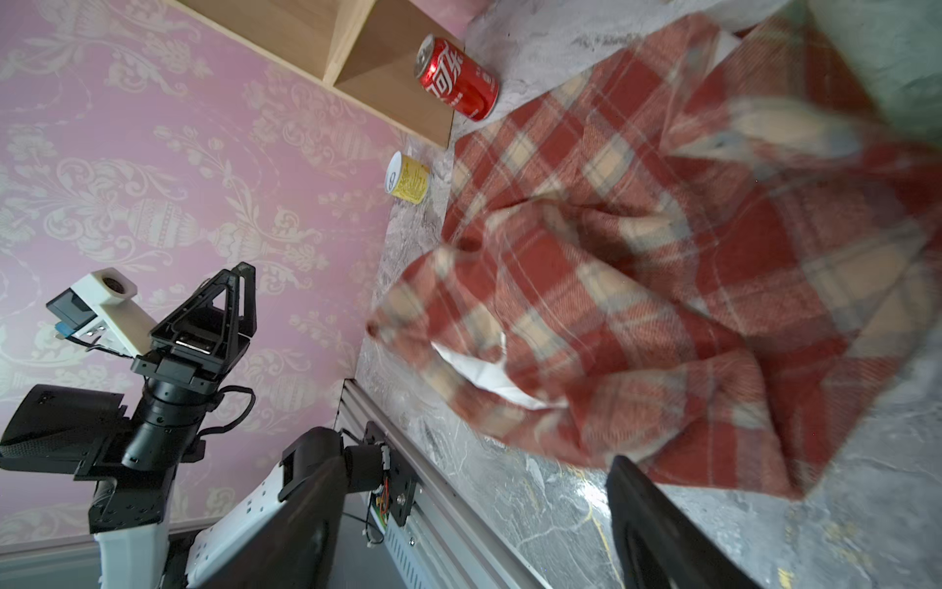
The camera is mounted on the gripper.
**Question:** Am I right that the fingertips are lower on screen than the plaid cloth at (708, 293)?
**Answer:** Yes

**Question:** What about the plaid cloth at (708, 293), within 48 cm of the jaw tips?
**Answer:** Yes

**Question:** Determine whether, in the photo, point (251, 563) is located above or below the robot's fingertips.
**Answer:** Below

